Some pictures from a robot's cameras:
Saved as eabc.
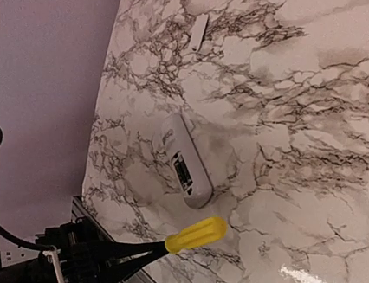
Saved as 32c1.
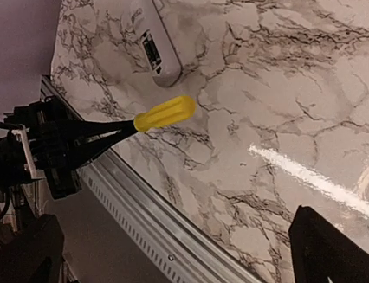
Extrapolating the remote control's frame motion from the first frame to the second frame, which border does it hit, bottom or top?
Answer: top
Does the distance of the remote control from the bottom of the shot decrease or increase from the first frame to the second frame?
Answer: increase
